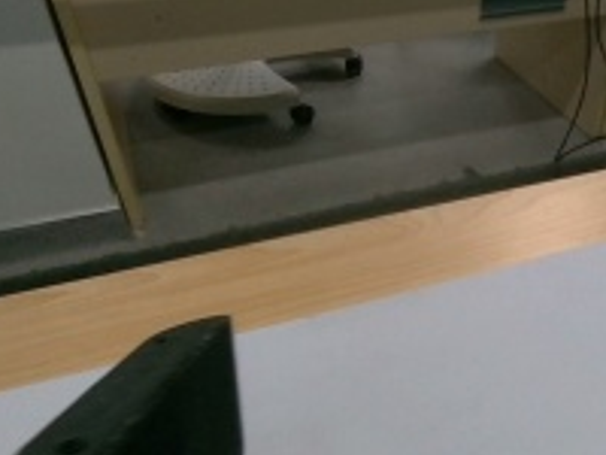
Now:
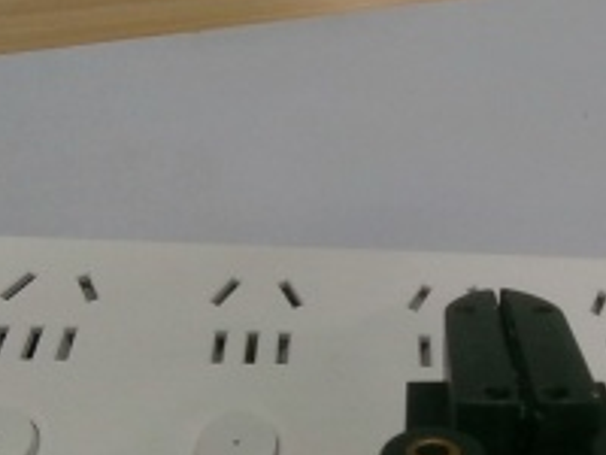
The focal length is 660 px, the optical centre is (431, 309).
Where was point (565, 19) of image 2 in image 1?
[597, 276]
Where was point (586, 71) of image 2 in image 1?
out of view
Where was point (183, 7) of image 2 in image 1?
[296, 276]
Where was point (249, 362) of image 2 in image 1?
out of view
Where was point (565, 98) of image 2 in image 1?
[597, 357]
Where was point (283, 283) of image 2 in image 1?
out of view
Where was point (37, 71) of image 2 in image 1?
hidden
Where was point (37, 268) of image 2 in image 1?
out of view
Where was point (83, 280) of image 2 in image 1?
out of view
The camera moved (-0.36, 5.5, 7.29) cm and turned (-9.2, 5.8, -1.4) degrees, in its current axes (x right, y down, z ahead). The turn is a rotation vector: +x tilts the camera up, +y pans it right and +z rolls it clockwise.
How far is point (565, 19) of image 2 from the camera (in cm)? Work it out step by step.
Match in image 1: (597, 276)
Lens distortion: small
Corrected for the turn = (597, 276) rotated by (9.2, -5.8, 1.4) degrees = (532, 173)
Shift in y = 173 - 19 = 154 px
Pixels from centre = 173 - 309 = -136 px
Depth = (focal length * move down - pixels from centre * move ahead) / shift = (660 * 5.5 - (-136) * 7.29) / 154 = (3630 - (-991.44)) / 154 = 4621.44 / 154 = 30.0 cm
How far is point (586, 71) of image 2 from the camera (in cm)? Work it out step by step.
Match in image 1: out of view, so can't triangulate
Depth by eye: about 27.2 cm
